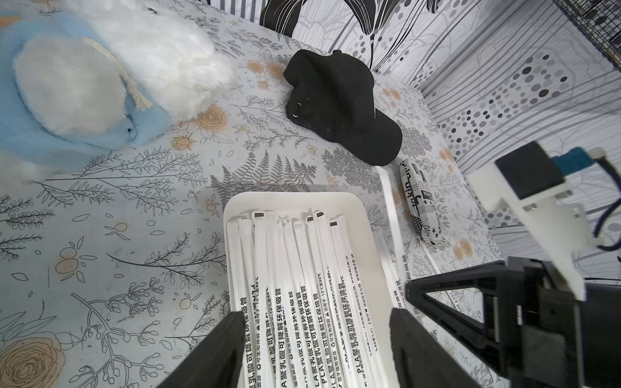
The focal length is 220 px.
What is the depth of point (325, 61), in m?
0.327
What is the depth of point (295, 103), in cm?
35.0
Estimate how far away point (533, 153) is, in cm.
14.3
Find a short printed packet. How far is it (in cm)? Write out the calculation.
Location: (419, 202)
Edges: (405, 158), (434, 243)
Apparent span = √((434 - 405)² + (243 - 158)²) = 90 px
Actual span ≈ 15.6 cm
Distance = focal length × actual span / apparent span = 220 × 15.6 / 90 = 38.1 cm
